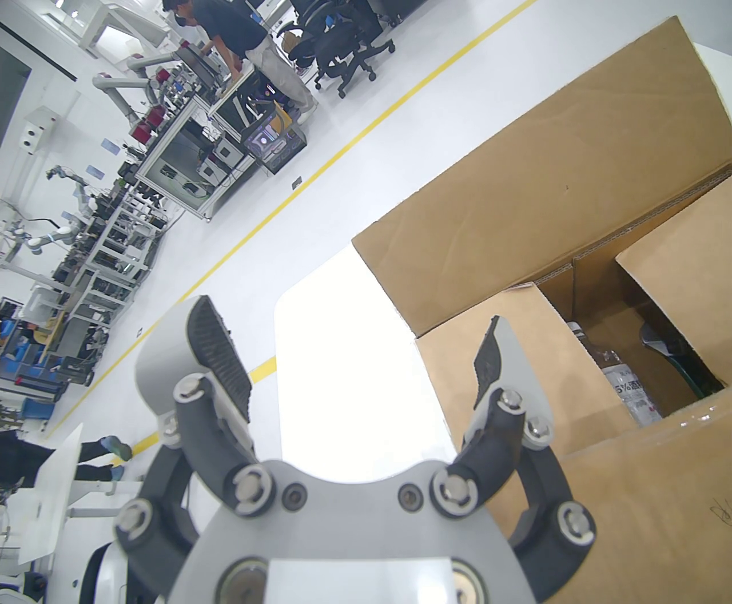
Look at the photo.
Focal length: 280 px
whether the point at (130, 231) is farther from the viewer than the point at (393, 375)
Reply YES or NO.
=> YES
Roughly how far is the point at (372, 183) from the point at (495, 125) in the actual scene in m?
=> About 0.76m
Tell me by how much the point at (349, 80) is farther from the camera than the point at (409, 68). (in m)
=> About 0.40m
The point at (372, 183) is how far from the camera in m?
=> About 1.80m
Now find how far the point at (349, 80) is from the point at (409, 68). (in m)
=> About 0.68m
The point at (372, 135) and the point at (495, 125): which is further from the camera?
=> The point at (372, 135)
